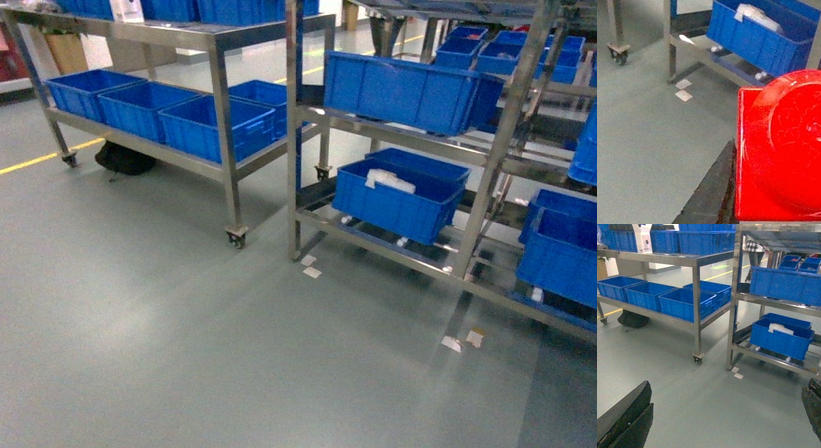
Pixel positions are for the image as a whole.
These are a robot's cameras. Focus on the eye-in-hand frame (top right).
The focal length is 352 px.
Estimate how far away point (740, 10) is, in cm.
134.1
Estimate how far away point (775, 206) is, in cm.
8.0
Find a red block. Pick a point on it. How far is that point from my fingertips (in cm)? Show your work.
Where the fingertips would meet: pixel (791, 153), depth ≈ 10.1 cm
Red block: pixel (810, 144), depth ≈ 7.1 cm
Ahead = object depth − fingertip depth = 7.1 − 10.1 = -3.0 cm
Right of the fingertips ≈ 0.1 cm
Down from the fingertips ≈ -0.8 cm
Total distance = √(ahead² + right² + down²) = √((-3.0)² + 0.1² + (-0.8)²) = 3.1 cm
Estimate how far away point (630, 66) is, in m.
1.697
